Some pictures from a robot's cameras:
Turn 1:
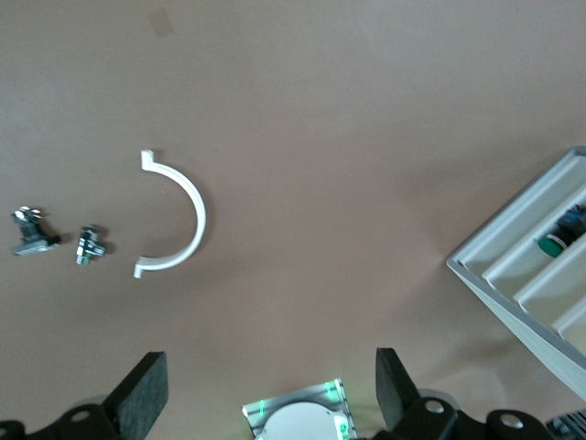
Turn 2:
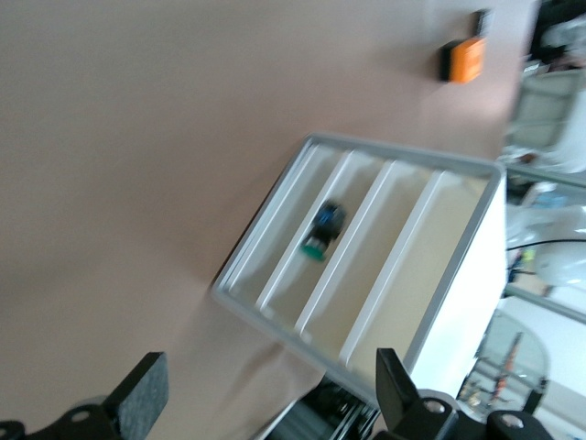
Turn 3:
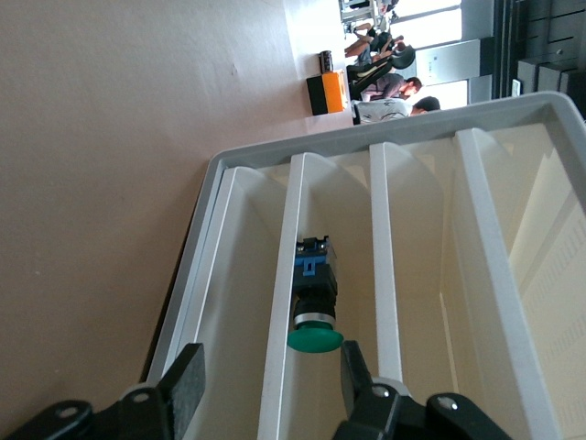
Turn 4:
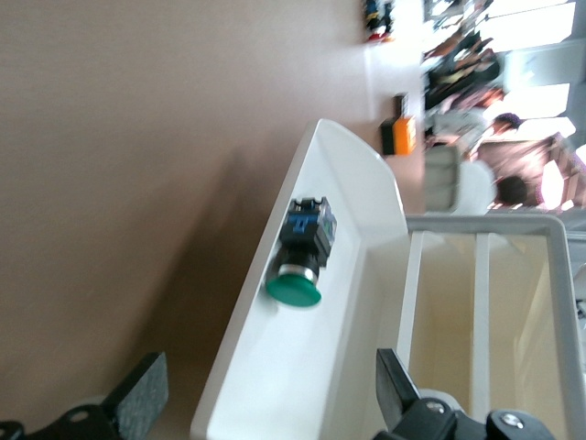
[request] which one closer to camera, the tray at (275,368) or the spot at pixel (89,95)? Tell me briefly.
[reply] The spot at pixel (89,95), by the look of it.
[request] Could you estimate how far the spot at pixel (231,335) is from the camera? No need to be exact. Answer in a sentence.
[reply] It's about 21 cm away.
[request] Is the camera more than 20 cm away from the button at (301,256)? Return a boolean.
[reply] true
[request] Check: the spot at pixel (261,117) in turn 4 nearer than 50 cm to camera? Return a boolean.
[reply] true
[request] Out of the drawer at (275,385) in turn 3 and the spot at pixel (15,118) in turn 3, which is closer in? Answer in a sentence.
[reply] I'd say the spot at pixel (15,118) in turn 3.
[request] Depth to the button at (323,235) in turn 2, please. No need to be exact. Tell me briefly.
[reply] 48 cm or so.
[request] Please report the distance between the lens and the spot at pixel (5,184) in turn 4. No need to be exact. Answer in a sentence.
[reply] The camera is 18 cm from the spot at pixel (5,184) in turn 4.
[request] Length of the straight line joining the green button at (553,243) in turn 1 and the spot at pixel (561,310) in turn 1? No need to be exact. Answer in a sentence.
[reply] They're about 12 cm apart.
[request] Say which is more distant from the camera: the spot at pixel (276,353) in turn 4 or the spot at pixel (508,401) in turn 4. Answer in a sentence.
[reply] The spot at pixel (508,401) in turn 4 is further away.
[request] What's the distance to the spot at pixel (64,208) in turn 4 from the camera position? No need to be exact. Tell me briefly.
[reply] About 20 cm.
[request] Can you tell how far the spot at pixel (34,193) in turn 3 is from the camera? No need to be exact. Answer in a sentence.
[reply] The depth is 17 cm.
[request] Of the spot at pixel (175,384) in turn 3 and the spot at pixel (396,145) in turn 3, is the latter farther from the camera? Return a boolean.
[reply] true
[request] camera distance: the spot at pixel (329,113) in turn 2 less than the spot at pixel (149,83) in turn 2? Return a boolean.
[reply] false
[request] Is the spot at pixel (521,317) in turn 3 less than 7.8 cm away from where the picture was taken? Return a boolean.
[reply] false
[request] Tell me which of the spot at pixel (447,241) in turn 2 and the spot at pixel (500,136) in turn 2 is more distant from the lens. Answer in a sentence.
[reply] It's the spot at pixel (500,136) in turn 2.
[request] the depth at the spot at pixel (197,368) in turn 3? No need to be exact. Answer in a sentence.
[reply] The depth is 15 cm.
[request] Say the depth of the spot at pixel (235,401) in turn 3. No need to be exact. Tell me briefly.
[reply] 28 cm.
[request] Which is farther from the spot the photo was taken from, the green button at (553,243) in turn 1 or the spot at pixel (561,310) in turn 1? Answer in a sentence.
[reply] I'd go with the green button at (553,243) in turn 1.
